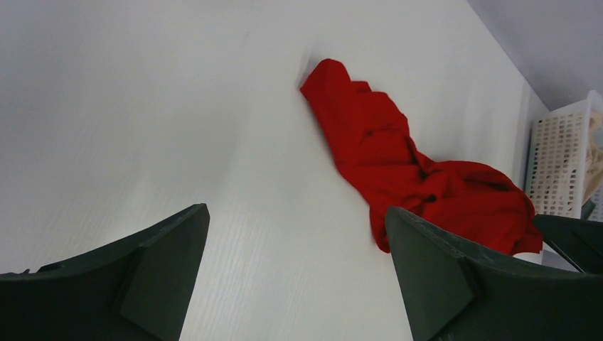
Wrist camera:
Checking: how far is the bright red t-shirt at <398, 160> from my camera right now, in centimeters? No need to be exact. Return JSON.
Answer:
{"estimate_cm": 40}
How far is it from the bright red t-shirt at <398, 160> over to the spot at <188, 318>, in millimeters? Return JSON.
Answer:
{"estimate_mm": 297}
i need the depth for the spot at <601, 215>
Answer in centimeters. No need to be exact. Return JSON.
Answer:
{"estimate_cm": 70}
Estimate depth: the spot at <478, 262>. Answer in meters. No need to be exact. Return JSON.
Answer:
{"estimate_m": 0.08}
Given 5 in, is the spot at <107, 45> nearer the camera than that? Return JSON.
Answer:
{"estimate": false}
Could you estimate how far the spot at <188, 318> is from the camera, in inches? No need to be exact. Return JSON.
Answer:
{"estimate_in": 11}
